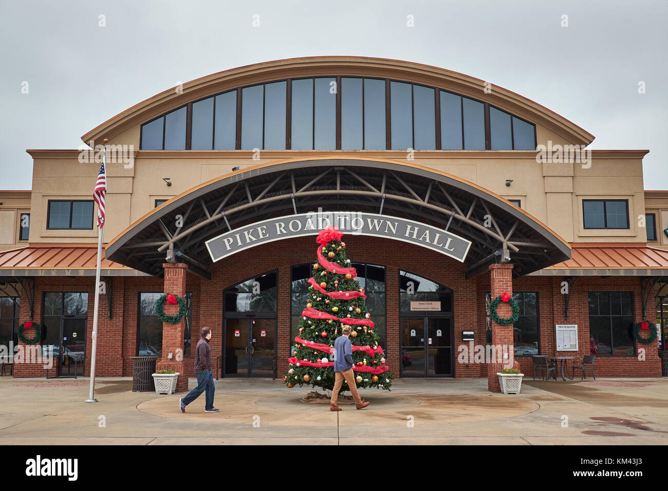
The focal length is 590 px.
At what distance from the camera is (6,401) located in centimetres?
1466

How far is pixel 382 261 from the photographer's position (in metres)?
22.1

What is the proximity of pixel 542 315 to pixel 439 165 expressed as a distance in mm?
6970

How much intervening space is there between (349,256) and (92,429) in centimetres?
1291

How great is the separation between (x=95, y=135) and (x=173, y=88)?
3660 mm

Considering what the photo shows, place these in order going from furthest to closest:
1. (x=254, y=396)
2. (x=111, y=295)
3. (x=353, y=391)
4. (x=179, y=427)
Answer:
(x=111, y=295)
(x=254, y=396)
(x=353, y=391)
(x=179, y=427)

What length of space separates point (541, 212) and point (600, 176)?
9.86ft

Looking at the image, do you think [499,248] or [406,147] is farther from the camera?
[406,147]

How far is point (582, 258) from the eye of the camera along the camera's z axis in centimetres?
2148

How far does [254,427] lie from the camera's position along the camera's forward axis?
10.5 m

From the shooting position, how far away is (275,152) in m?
22.7

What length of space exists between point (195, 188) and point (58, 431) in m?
7.70

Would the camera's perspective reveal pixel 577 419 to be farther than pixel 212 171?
No

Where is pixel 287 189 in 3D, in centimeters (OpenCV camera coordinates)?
(-143, -172, 1814)

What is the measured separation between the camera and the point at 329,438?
9.35 meters

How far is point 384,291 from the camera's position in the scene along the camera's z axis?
72.3 ft

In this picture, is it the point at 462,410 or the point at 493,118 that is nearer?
the point at 462,410

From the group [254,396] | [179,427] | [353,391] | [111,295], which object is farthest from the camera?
[111,295]

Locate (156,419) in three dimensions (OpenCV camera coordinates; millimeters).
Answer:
(-3433, 3383, 11414)

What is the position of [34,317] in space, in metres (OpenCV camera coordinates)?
(-11.32, 2.71, 22.27)

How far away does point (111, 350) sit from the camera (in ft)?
72.7

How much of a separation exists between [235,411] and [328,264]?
4.08 metres
